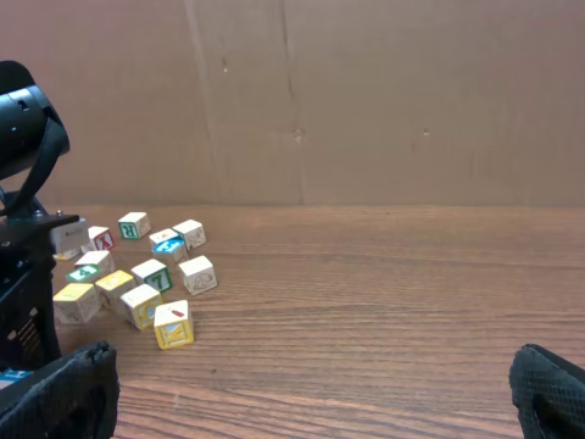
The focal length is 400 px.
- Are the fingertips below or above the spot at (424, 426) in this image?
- above
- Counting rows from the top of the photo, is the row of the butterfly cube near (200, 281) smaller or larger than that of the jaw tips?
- smaller
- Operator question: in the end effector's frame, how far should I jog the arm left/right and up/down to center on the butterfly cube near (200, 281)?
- left 14.0 cm and down 17.8 cm
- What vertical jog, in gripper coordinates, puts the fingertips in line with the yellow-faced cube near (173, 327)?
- down 17.2 cm
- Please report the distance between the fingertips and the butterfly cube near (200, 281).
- approximately 37.8 cm
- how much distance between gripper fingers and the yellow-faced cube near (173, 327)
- approximately 31.0 cm
